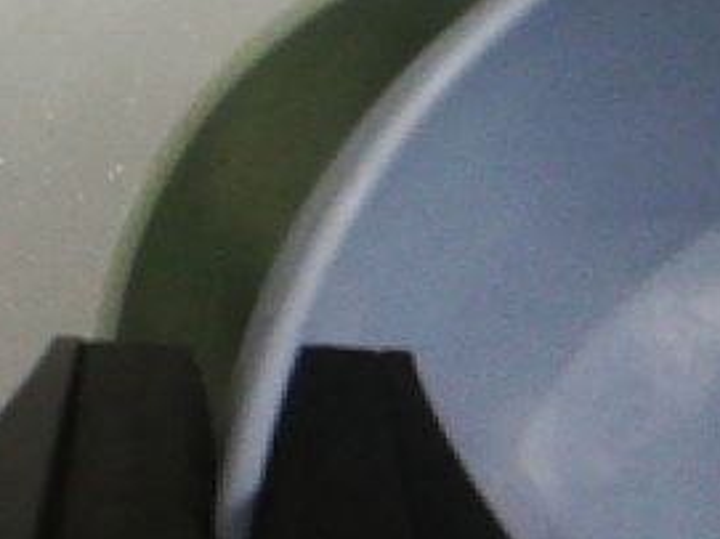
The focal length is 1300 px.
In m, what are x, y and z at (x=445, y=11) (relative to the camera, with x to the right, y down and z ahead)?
(0.015, -0.045, 0.229)

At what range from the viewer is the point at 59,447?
0.315ft

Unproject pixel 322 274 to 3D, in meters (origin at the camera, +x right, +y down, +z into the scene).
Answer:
(-0.004, 0.001, 0.128)

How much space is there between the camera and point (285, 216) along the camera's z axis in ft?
0.71

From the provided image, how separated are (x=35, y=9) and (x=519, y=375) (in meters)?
0.11

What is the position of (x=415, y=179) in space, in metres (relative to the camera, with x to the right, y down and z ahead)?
(0.006, -0.010, 0.139)

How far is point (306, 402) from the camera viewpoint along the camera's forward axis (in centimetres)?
10.8

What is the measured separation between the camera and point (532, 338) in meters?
0.16

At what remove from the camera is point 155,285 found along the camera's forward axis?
21.8cm

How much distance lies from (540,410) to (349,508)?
2.98 inches

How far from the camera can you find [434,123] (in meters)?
0.14

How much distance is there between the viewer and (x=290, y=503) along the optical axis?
0.09m

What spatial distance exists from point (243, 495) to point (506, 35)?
5.6 centimetres

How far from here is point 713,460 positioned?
0.17 meters

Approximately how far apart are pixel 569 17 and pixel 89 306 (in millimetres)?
118

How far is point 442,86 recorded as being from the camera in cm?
13.2

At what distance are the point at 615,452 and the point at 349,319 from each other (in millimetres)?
44
